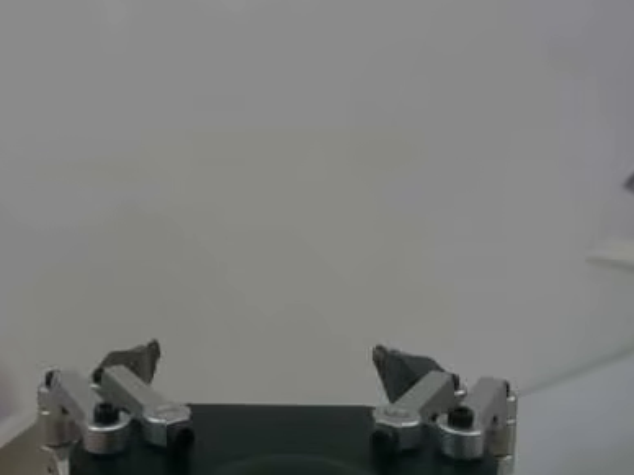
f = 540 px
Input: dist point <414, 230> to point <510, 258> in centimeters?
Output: 11.4
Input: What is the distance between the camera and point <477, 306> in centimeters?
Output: 65.6
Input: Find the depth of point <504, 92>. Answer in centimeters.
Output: 63.9
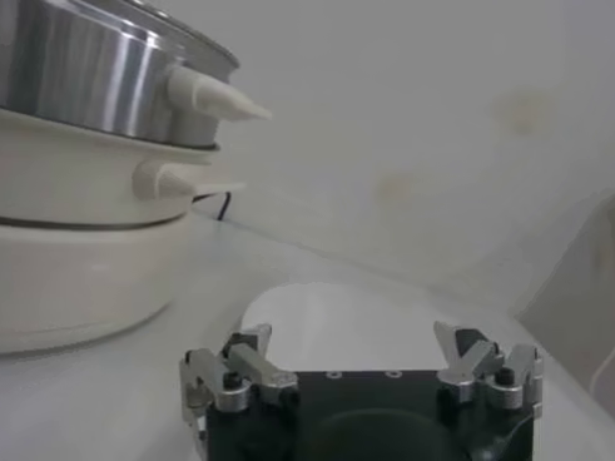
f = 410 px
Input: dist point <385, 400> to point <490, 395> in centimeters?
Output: 3.9
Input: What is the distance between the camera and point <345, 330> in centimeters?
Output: 42.5
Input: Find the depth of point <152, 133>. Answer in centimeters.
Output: 26.3
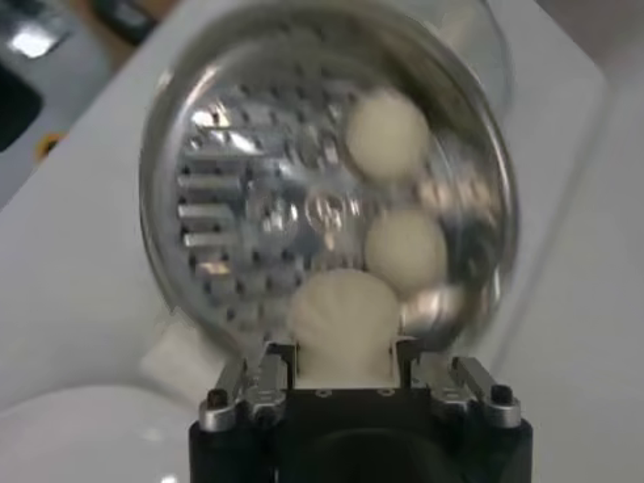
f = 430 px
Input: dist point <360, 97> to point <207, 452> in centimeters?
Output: 33.5
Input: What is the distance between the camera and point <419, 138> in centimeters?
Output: 36.8
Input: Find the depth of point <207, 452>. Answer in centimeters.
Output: 13.4
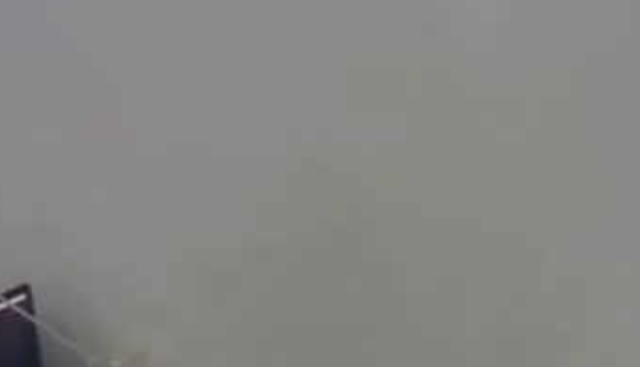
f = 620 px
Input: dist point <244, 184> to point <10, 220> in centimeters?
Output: 31.4
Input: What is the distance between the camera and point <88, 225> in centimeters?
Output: 78.5
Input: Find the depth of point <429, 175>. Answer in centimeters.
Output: 65.5
